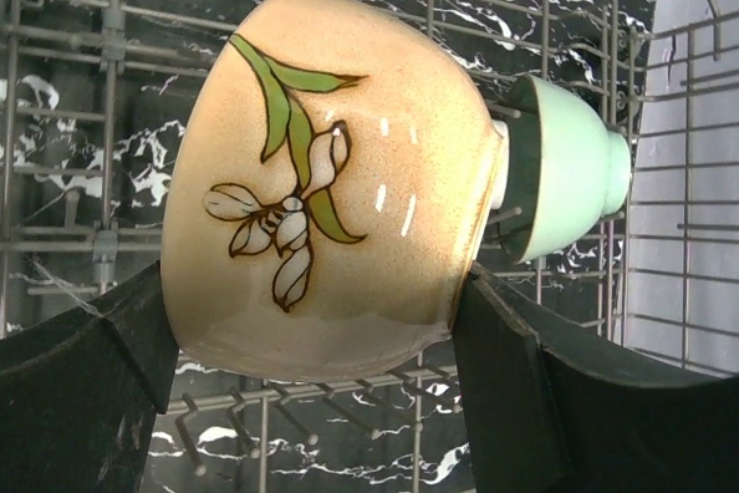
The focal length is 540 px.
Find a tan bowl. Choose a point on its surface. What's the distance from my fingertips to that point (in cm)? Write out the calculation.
Where the fingertips would meet: at (318, 267), depth ≈ 14.9 cm
Tan bowl: at (340, 157), depth ≈ 11.2 cm
Forward = object depth − fingertip depth = 11.2 − 14.9 = -3.7 cm
Right of the fingertips ≈ 0.6 cm
Down from the fingertips ≈ -2.7 cm
Straight-line distance = √(forward² + right² + down²) = √((-3.7)² + 0.6² + (-2.7)²) = 4.6 cm
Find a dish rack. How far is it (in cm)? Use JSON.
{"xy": [585, 45], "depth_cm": 47.1}
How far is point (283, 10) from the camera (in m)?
0.124
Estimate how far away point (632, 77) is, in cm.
50.1
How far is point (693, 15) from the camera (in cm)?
52.1
